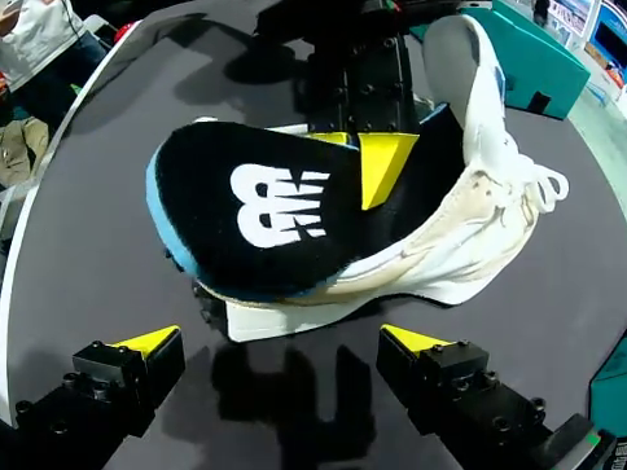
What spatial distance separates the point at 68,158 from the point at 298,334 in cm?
35.1

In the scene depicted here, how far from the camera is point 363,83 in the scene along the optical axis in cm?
10.6

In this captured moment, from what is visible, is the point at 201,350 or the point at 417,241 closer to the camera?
the point at 417,241

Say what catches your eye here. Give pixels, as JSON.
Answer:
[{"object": "insole", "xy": [261, 214]}]

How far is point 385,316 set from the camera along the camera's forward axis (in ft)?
0.587

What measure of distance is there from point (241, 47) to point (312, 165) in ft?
1.202

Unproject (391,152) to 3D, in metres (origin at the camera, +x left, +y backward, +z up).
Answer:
(-0.033, -0.108, 0.034)

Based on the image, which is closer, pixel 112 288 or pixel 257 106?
pixel 112 288

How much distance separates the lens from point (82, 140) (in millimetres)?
251

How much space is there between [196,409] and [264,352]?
0.207ft

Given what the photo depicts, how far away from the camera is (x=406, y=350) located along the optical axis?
0.085 meters

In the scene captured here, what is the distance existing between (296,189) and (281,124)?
179 millimetres

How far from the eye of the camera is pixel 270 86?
0.946ft

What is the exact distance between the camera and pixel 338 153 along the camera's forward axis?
0.117m

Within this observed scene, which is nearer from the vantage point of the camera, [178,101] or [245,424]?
[245,424]

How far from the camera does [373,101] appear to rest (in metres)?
0.105

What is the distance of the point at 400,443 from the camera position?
0.138 metres

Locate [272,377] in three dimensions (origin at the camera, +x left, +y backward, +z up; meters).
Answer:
(0.024, -0.157, -0.091)
